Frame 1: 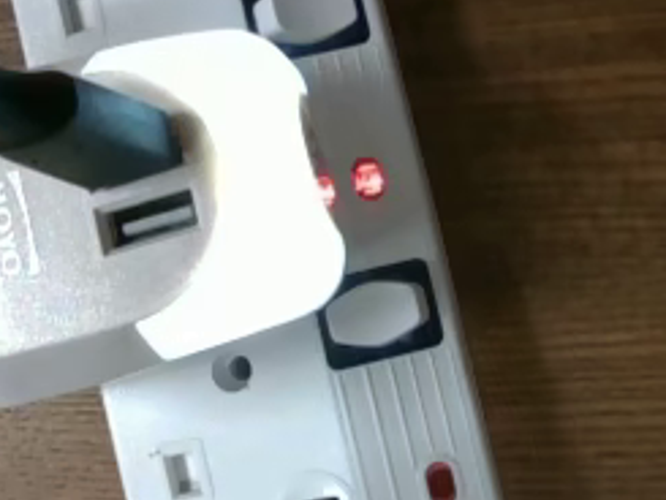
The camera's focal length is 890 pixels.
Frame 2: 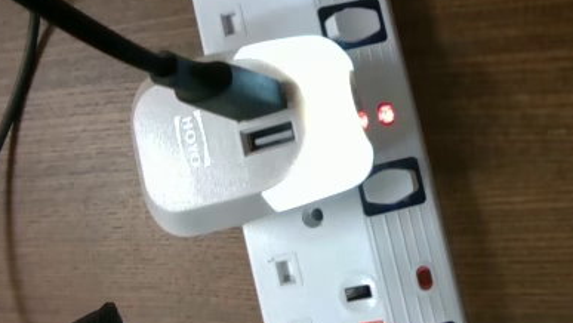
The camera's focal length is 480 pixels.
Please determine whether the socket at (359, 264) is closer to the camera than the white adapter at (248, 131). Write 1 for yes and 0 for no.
0
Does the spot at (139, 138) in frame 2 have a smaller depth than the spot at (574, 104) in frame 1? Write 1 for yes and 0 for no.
1
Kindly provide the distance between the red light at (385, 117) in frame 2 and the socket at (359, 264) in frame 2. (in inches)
roughly 1.9 inches
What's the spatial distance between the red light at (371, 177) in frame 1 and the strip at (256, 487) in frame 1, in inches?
roughly 2.3 inches
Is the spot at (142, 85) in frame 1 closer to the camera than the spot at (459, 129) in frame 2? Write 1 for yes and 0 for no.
1
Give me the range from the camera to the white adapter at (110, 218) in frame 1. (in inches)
roughly 4.9 inches
